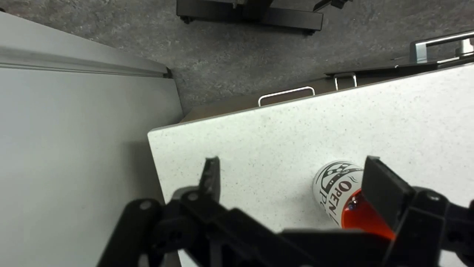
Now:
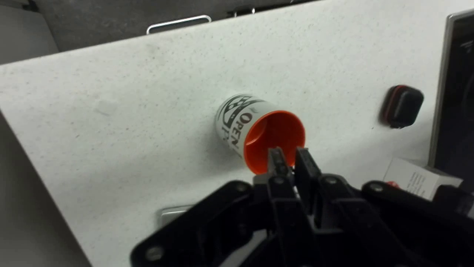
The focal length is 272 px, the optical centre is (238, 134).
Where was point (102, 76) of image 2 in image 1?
[224, 139]
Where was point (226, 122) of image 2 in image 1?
[324, 187]
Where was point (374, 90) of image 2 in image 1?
out of view
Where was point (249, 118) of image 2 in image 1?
[348, 187]
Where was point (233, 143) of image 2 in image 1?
[330, 208]
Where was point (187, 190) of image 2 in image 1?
hidden
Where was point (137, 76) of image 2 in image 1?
[250, 140]
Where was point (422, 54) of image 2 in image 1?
out of view
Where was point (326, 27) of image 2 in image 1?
[435, 99]
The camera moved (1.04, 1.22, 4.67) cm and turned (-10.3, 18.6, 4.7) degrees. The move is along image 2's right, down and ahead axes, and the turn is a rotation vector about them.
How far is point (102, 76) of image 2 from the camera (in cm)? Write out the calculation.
Same point in image 1: (224, 139)
Lens distortion: small
Without the rotation = (224, 139) rotated by (10.3, -18.6, -4.7) degrees = (128, 93)
Shift in x = 128 - 102 = 26 px
Pixels from centre = 128 - 238 = -110 px
Depth = (focal length × move right - pixels from centre × move ahead) / shift = (272 × 1.04 - (-110) × 4.67) / 26 = (282.88 - (-513.7)) / 26 = 796.58 / 26 = 30.6 cm
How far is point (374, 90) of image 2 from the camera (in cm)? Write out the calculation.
Same point in image 1: out of view, so can't triangulate
Depth ≈ 48.6 cm
